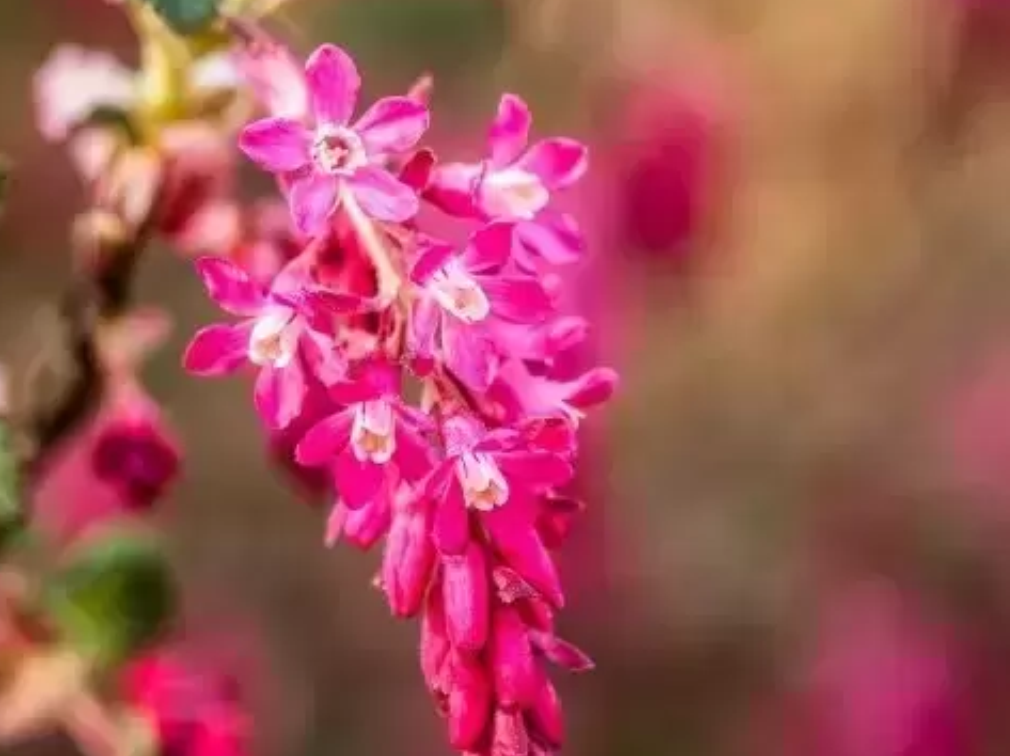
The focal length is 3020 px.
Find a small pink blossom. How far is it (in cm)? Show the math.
Location: (338, 146)
Endpoints: (257, 120), (417, 201)
Apparent span = √((417 − 257)² + (201 − 120)²) = 179 px
True span ≈ 1.3 cm
Depth = focal length × true span ÷ apparent span = 3020 × 1.3 ÷ 179 = 21.9 cm
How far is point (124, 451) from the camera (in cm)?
25.6
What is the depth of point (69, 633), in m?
0.303
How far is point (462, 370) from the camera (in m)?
0.207
